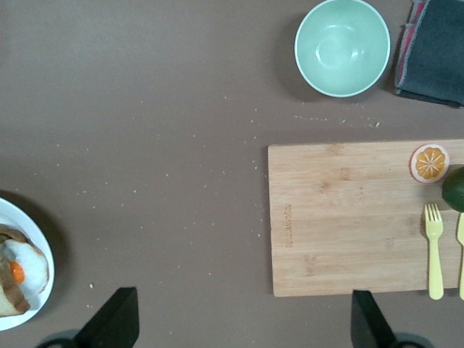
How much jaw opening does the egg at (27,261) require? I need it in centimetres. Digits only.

4.8

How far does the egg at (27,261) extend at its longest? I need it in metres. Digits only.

0.081

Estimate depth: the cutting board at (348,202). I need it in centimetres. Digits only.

53.2

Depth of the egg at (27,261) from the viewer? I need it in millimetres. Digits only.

518

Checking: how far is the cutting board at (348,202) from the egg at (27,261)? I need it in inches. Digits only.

18.6

